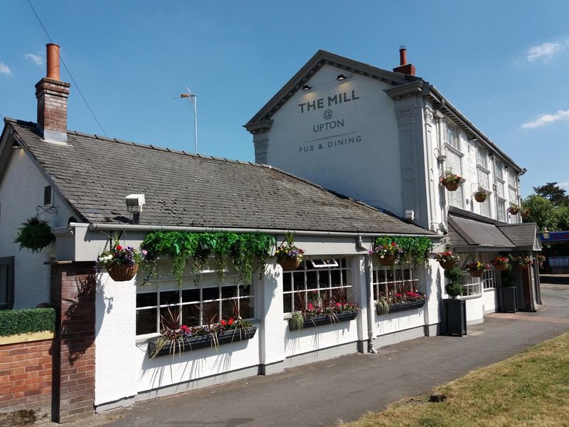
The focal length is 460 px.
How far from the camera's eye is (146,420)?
689cm

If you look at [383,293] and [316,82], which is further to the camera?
[316,82]

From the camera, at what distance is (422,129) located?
15.0m

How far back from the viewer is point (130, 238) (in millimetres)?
7508

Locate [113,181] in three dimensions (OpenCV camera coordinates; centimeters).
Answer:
(-335, -63, 905)

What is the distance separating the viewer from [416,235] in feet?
44.4

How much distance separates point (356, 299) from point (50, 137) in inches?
317

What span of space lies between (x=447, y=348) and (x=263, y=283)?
591 cm

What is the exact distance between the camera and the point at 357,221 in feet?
41.8

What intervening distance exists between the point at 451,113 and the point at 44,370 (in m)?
15.5

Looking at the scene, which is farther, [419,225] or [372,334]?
[419,225]

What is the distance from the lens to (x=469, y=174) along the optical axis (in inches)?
785

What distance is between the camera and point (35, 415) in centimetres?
661

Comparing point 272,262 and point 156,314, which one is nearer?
point 156,314

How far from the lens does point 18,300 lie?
9094mm

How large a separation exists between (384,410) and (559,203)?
243 ft

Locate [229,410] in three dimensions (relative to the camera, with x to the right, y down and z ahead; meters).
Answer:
(-0.87, 3.12, 7.34)

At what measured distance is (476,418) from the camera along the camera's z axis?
636 cm

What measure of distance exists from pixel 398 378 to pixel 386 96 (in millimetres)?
9976

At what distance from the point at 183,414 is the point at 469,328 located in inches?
452

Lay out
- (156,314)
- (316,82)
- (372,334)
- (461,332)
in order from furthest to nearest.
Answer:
(316,82) > (461,332) > (372,334) > (156,314)

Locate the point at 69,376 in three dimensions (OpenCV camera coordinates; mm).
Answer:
(-3161, 2398, 6797)

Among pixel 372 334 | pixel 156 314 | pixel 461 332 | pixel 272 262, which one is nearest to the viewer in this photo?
pixel 156 314
